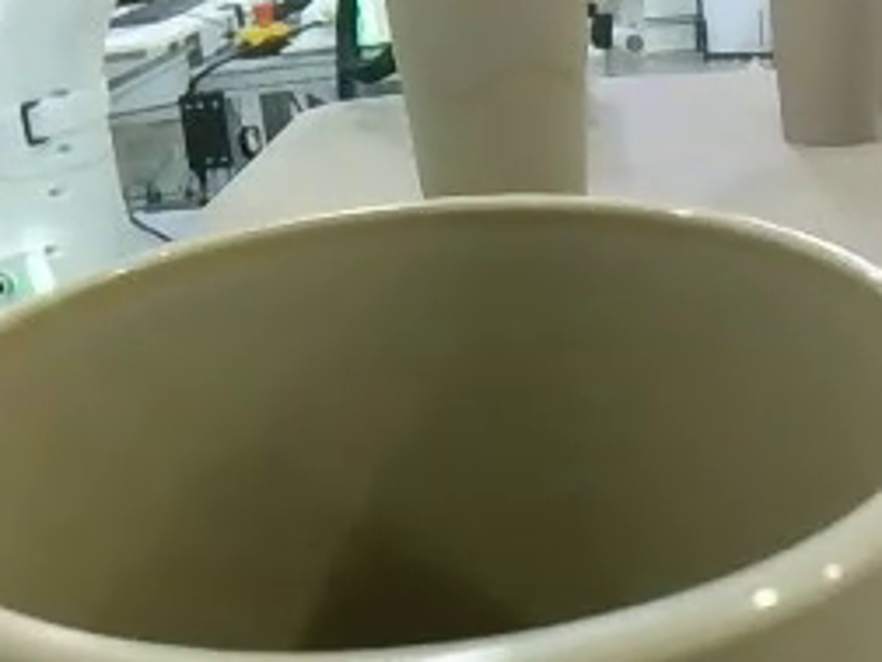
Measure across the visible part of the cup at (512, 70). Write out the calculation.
Physical span ≈ 7.6 cm
Edges: (400, 70), (586, 70)
Apparent span = 586 - 400 = 186 px
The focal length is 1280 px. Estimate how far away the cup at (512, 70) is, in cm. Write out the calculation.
Depth = focal length × physical span / apparent span = 1280 × 7.6 / 186 = 52.3 cm
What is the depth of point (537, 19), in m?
0.478
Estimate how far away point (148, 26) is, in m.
2.812
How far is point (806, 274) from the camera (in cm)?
9.8
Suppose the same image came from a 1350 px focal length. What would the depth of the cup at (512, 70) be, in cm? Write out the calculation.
Depth = focal length × physical span / apparent span = 1350 × 7.6 / 186 = 55.2 cm
